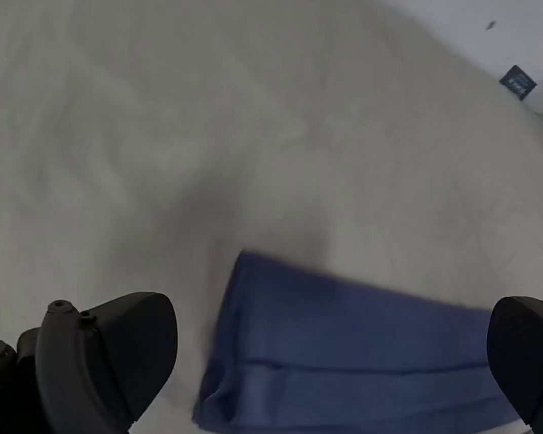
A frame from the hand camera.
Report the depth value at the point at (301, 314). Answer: Somewhere near 23.0 centimetres.
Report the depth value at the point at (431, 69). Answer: Somewhere near 56.0 centimetres.
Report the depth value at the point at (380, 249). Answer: Somewhere near 28.1 centimetres.
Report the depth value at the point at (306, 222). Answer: Somewhere near 26.9 centimetres.
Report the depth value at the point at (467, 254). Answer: Somewhere near 32.1 centimetres.
